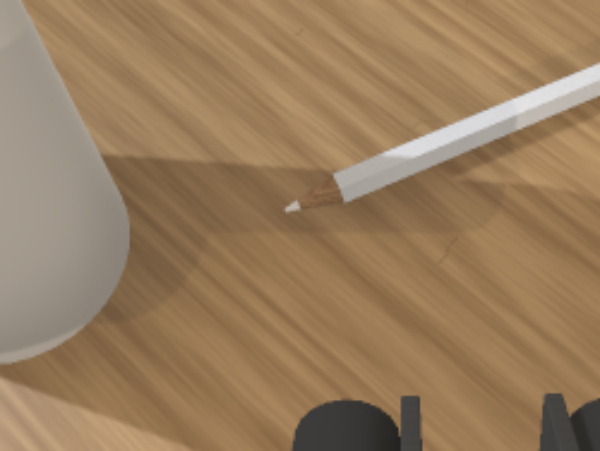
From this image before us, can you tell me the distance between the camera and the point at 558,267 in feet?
0.55

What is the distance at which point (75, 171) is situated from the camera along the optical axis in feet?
0.48

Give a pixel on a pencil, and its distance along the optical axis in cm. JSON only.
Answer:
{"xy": [476, 130], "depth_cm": 17.5}

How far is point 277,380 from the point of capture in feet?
0.54

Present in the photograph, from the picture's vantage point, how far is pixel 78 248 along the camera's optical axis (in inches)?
6.12

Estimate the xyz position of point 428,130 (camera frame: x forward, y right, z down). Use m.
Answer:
(0.185, 0.031, -0.023)

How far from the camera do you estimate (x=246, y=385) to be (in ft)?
0.55

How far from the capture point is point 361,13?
0.20 m

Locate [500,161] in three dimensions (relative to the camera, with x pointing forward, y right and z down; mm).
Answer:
(179, 47, -15)

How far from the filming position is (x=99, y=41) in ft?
0.69

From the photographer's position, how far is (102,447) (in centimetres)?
16.6
